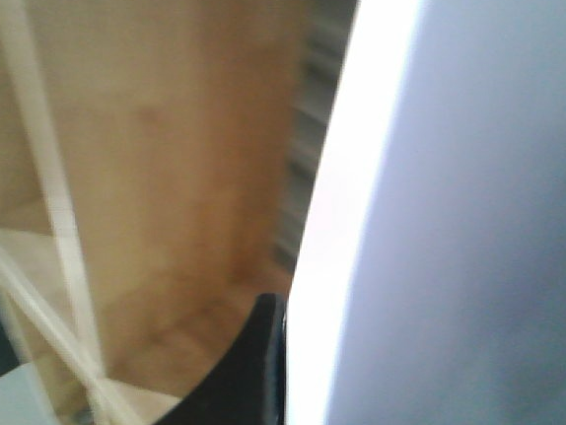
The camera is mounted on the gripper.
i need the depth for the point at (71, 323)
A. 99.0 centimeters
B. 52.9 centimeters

B. 52.9 centimeters

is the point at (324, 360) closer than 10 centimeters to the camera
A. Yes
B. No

A. Yes

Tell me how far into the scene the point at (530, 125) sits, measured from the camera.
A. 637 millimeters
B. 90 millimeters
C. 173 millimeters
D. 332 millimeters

B. 90 millimeters

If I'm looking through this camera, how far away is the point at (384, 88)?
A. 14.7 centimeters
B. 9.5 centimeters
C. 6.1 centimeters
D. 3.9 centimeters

C. 6.1 centimeters

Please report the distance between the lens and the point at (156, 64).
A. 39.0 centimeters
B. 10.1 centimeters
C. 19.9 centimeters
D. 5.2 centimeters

A. 39.0 centimeters

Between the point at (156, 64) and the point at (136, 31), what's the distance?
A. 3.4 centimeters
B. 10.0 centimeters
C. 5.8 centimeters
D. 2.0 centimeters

A. 3.4 centimeters

